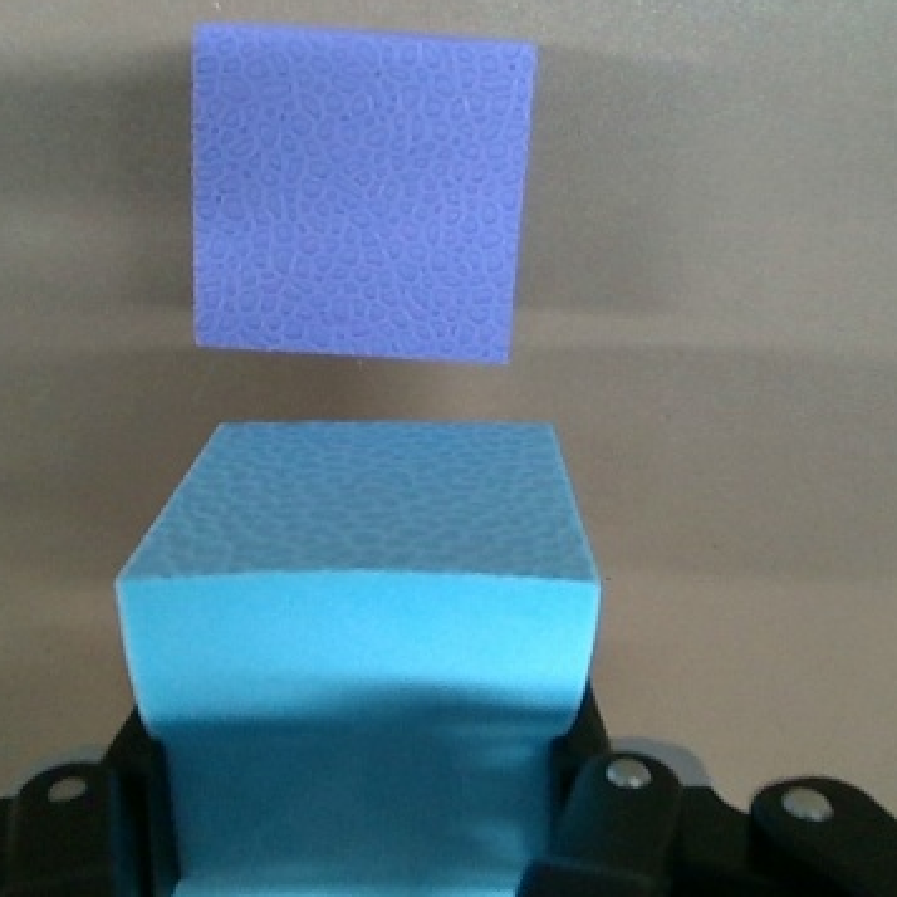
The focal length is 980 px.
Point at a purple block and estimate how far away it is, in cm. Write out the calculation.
Position in the image: (360, 194)
Edges: (191, 183), (524, 204)
Size in pixels = √((524 - 191)² + (204 - 183)²) = 334 px
True size ≈ 5.9 cm
Depth = focal length × true size / size in pixels = 980 × 5.9 / 334 = 17.3 cm
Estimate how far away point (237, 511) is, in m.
0.137
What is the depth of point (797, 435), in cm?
25.3
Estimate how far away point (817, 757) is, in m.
0.286
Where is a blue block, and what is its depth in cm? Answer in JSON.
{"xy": [360, 589], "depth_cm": 11.9}
